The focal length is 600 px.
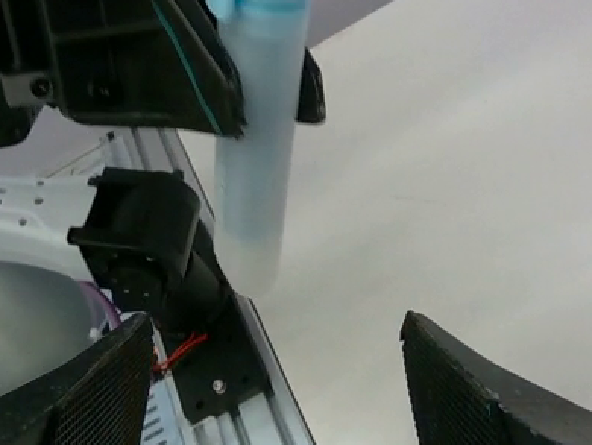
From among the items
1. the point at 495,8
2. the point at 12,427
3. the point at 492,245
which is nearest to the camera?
the point at 12,427

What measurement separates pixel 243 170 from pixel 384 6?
611mm

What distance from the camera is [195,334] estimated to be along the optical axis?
47.7 centimetres

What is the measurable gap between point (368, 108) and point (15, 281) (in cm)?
40.9

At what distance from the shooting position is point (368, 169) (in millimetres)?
545

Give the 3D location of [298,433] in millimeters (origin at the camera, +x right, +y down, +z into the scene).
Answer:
(1, 150, 415)

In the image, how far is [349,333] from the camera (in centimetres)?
45.0

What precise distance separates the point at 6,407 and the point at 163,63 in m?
0.090

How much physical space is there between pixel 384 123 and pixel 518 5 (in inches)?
7.51

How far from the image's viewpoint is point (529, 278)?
0.427 meters

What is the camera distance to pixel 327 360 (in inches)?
17.43

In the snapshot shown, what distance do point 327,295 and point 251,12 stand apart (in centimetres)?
37.8

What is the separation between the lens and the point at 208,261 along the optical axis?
52.7 centimetres

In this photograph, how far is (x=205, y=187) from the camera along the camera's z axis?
60.3 centimetres

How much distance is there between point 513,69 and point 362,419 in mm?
352

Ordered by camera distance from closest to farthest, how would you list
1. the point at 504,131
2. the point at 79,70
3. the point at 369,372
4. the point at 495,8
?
the point at 79,70 → the point at 369,372 → the point at 504,131 → the point at 495,8

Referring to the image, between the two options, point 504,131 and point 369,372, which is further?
point 504,131

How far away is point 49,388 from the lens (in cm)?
9.7

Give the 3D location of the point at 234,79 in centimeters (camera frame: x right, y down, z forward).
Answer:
(-1.2, -2.8, 12.0)

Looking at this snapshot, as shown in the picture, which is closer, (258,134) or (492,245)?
(258,134)

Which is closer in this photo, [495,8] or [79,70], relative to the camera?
[79,70]

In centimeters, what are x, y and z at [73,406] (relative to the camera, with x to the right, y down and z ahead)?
(-3.5, 2.9, 9.2)

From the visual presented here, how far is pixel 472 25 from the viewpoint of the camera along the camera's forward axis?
61.4 cm
